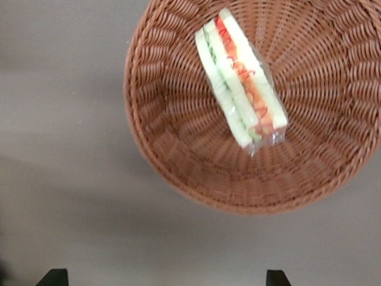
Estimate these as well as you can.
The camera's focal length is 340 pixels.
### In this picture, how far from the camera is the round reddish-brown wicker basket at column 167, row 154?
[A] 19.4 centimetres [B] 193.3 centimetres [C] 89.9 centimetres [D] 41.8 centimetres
[D] 41.8 centimetres

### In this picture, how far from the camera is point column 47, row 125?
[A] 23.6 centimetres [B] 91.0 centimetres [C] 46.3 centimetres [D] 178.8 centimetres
[C] 46.3 centimetres

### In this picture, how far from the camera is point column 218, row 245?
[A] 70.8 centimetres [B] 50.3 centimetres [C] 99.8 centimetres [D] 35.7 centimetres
[B] 50.3 centimetres

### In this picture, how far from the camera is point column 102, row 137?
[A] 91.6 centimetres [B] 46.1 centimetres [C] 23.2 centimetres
[B] 46.1 centimetres

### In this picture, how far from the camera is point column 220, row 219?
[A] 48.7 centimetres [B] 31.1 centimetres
[A] 48.7 centimetres

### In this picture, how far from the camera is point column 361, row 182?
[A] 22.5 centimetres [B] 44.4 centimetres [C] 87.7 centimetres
[B] 44.4 centimetres

